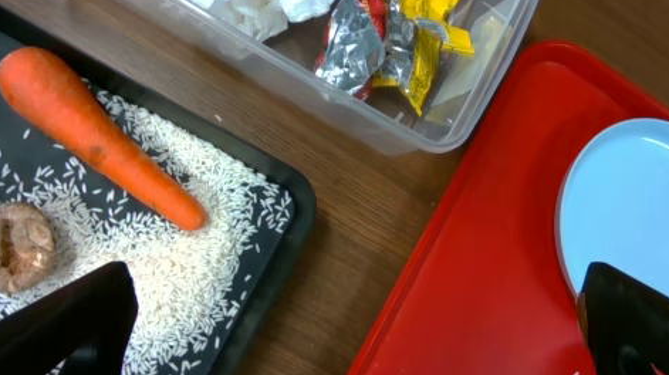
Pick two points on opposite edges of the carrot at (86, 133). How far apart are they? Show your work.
Physical span ≈ 13.9 cm
Opposite edges: (8, 55), (179, 226)
Apparent span = √((179 − 8)² + (226 − 55)²) = 242 px
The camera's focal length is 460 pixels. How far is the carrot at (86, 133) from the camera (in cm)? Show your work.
Distance = focal length × physical span / apparent span = 460 × 13.9 / 242 = 26.4 cm
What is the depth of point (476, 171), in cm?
35.0
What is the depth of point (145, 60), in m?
0.318
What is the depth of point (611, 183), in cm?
37.1
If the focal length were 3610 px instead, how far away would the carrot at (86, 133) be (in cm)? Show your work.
Distance = focal length × physical span / apparent span = 3610 × 13.9 / 242 = 207.4 cm
